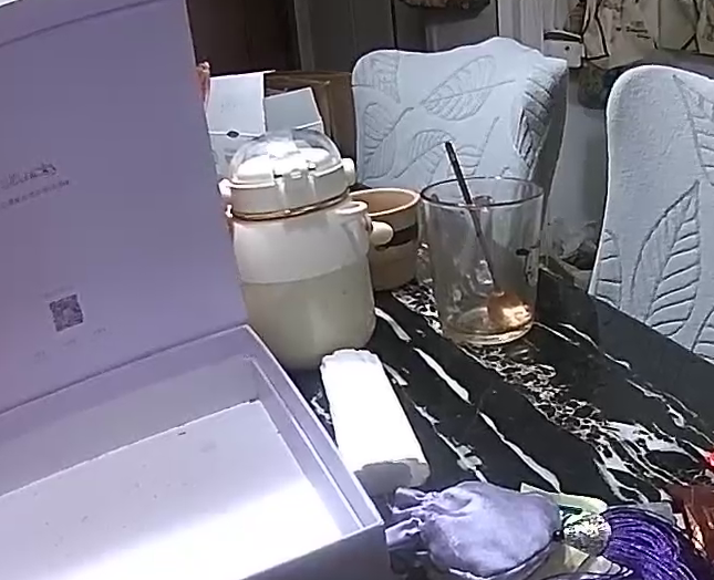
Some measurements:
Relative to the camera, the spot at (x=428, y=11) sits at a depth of 247.3 cm.
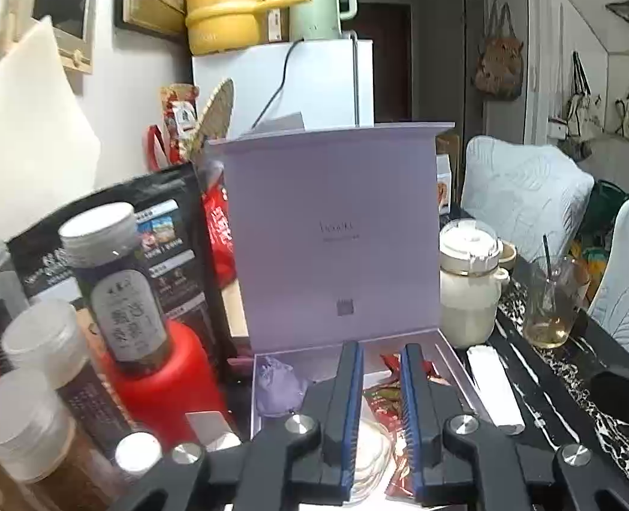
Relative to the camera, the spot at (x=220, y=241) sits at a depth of 49.3 cm.
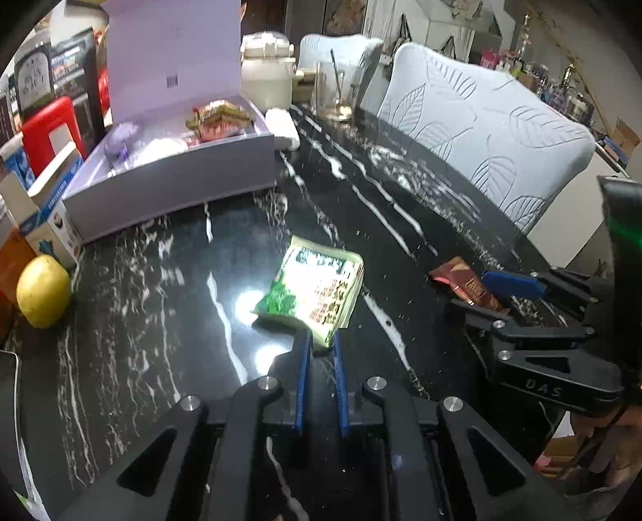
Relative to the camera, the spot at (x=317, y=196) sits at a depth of 23.5 cm.
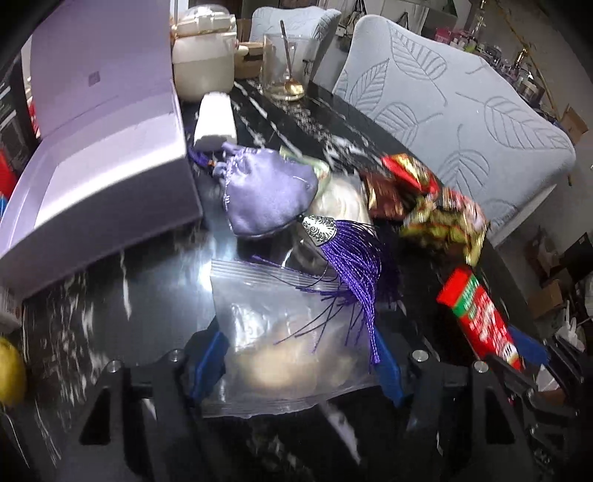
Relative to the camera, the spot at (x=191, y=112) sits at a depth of 24.9 cm.
